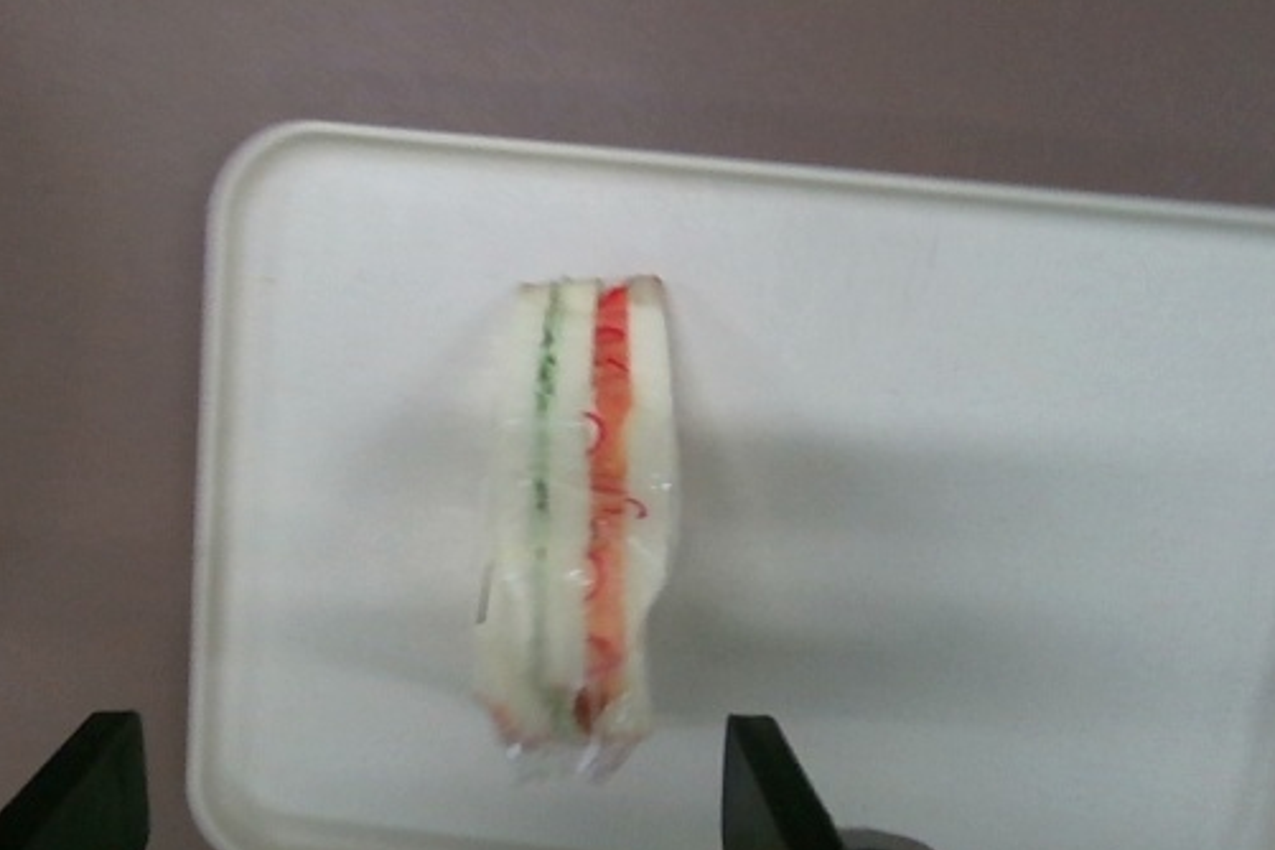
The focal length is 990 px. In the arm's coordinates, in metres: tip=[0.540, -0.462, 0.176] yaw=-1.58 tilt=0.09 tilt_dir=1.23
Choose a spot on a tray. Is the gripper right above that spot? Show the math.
Tray: pixel (965, 553)
Going straight down, the gripper lands at: (498, 556)
Gap right in the picture ≈ 0.147 m
Gap up in the picture ≈ -0.020 m
Picture right, in the arm's axes = (cos(yaw), sin(yaw)) = (cos(-1.58), sin(-1.58)) = (-0.009, -1.000)
Picture up, in the arm's axes = (-sin(yaw), cos(yaw)) = (1.000, -0.009)
Move = gap right × picture right + gap up × picture up = 0.147 × (-0.009, -1.000) + (-0.020) × (1.000, -0.009) = (-0.021, -0.147) m
Goal = tip + move = (0.540, -0.462) + (-0.021, -0.147) = (0.519, -0.609) m
Distance to move = √((-0.021)² + (-0.147)²) = 0.148 m
Lined up (within 0.02 m)? 0.148 ≥ 0.02, so no
